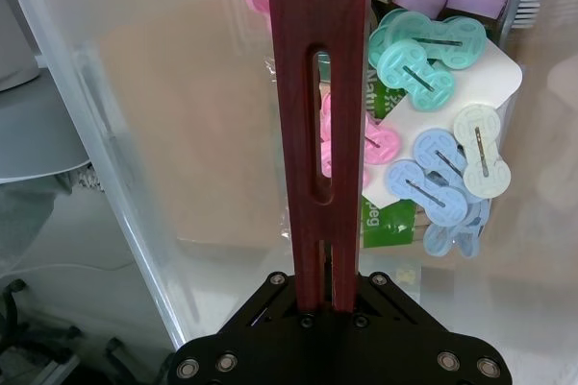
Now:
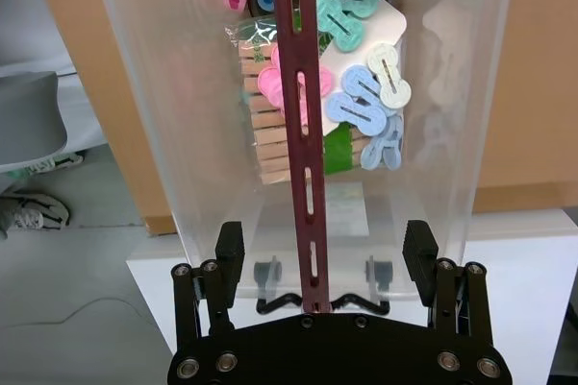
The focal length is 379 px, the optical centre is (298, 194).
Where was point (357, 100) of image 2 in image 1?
[430, 173]
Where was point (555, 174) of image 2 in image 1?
out of view
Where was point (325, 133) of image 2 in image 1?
[381, 206]
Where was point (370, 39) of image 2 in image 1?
[463, 98]
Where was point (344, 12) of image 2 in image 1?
[430, 60]
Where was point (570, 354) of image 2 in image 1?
out of view
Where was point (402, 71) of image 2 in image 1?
[502, 138]
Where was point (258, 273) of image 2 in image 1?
hidden
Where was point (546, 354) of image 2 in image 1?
out of view
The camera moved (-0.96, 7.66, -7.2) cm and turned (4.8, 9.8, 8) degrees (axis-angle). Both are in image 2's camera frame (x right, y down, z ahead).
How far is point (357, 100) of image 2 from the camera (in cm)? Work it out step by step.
In image 1: (430, 173)
Lens distortion: small
Without the rotation = (430, 173) rotated by (-4.8, -9.8, -8) degrees = (359, 192)
Shift in y = 192 − 100 = 92 px
Pixels from centre = 192 − 194 = -2 px
Depth = (focal length × move down − pixels from centre × move ahead) ÷ shift = (379 × 7.66 − (-2) × (-7.2)) ÷ 92 = (2903.14 − 14.4) ÷ 92 = 2888.74 ÷ 92 = 31.4 cm
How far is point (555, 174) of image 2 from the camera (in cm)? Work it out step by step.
In image 1: out of view, so can't triangulate
Depth by eye ≈ 38.0 cm
